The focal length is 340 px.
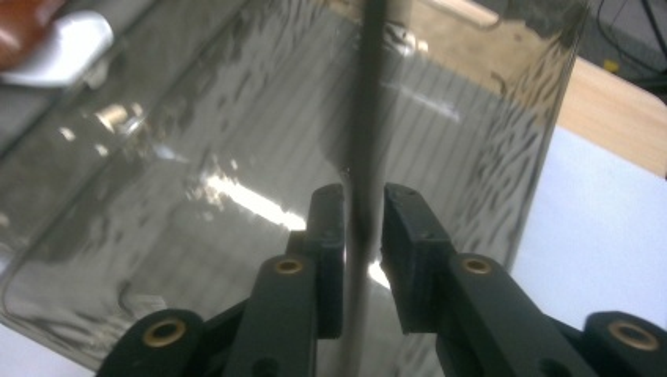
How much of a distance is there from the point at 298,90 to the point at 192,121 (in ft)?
0.28

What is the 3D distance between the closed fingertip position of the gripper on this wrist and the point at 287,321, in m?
0.06

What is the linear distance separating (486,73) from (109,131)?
0.795ft

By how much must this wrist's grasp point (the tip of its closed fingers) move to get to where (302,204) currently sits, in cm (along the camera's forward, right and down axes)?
(9.3, -2.7, 0.1)

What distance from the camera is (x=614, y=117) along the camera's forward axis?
27.6 cm

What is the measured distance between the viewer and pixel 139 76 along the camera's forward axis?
6.34 inches

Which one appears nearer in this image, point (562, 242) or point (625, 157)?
point (562, 242)

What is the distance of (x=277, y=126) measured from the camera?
8.59 inches

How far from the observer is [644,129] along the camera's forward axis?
0.28 metres

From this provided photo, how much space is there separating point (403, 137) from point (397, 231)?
0.502 ft

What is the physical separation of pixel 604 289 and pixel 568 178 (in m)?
0.07

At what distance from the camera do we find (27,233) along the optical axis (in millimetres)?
146

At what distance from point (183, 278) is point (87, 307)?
0.05 m

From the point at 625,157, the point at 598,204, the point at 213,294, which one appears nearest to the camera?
the point at 213,294

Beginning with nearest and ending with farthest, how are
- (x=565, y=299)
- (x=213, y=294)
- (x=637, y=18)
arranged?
(x=213, y=294) < (x=565, y=299) < (x=637, y=18)

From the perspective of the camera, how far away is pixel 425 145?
8.96 inches

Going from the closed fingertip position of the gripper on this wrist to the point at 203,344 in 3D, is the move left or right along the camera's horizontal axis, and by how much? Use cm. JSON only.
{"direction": "left", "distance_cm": 3.1}

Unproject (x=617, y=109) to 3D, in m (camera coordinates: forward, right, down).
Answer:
(0.279, 0.235, -0.067)

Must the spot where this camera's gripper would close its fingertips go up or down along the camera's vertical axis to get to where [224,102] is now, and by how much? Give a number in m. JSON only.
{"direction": "up", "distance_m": 0.055}

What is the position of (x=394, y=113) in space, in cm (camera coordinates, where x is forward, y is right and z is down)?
(23.2, 4.2, -5.2)

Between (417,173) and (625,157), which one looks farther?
(625,157)

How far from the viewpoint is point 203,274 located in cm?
18.6

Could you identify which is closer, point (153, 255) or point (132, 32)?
point (132, 32)

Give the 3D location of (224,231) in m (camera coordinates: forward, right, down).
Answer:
(0.194, -0.061, 0.024)

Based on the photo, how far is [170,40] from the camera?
168 millimetres

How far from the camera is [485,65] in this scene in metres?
0.25

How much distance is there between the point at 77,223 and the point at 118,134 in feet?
0.20
